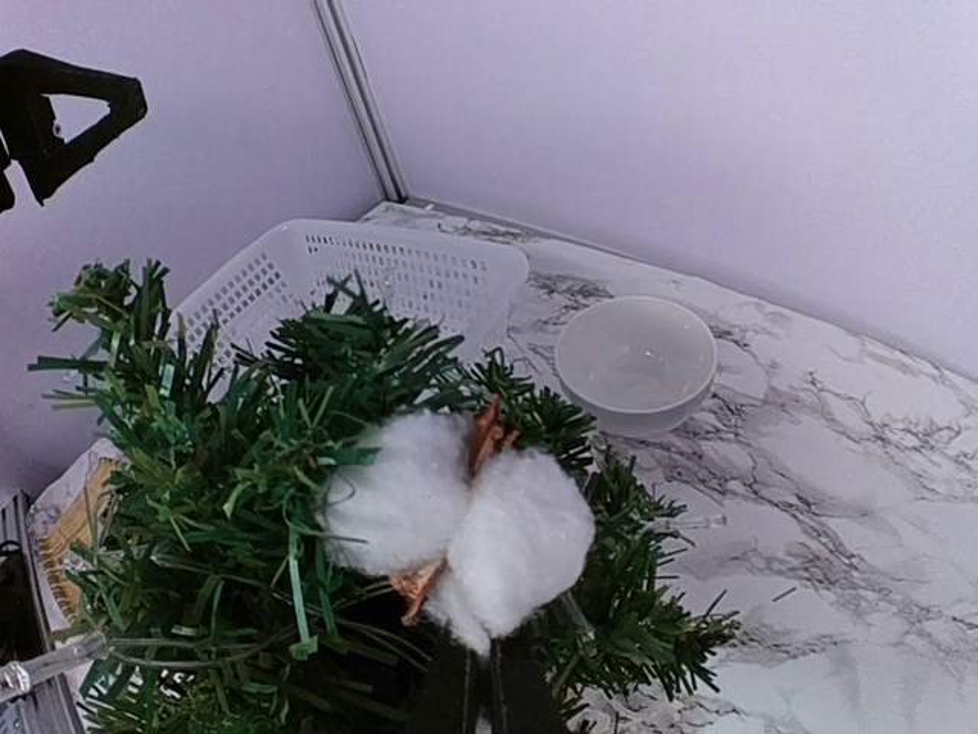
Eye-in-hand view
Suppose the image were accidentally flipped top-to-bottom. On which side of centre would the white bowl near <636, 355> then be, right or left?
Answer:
Right.
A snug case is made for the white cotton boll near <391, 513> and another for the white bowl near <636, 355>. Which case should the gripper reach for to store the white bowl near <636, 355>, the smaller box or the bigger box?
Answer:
The bigger box.
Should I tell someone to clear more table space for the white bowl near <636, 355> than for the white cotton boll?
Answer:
Yes.
